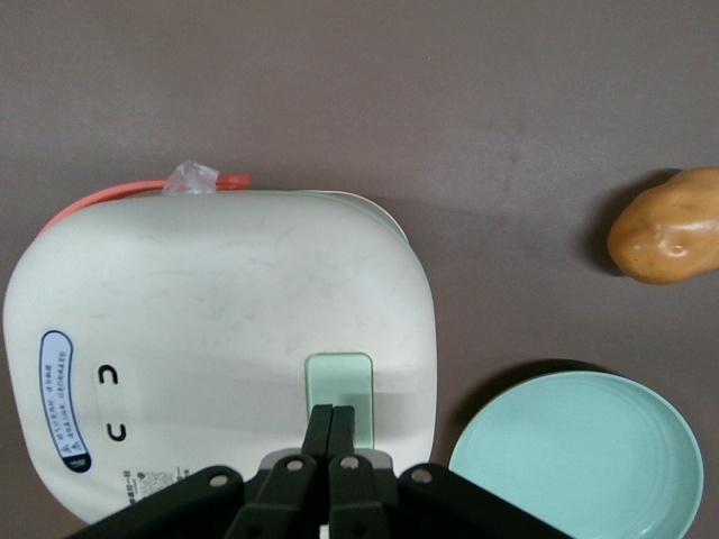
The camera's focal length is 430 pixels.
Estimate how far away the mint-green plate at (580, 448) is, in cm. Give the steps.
Physical size ≈ 18.3 cm
Opposite edges: (494, 399), (697, 510)
Size in the image = √((697 − 494)² + (510 − 399)²) = 231 px
Distance from the camera = focal length × physical size / size in the image = 430 × 18.3 / 231 = 34.1 cm
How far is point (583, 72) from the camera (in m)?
0.31
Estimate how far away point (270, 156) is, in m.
0.34
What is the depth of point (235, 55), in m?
0.32
